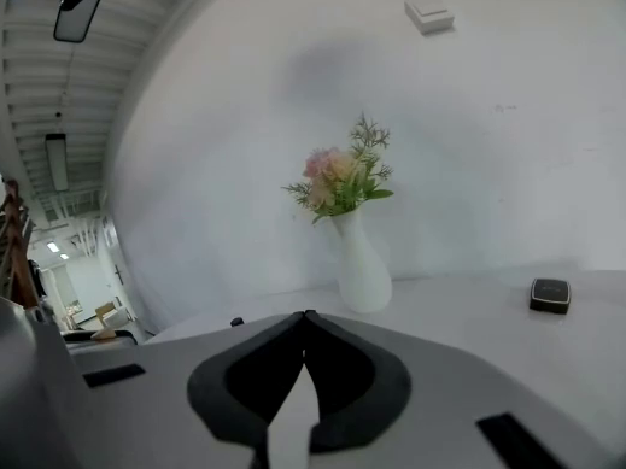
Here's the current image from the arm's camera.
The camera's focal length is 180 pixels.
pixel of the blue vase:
not in the image
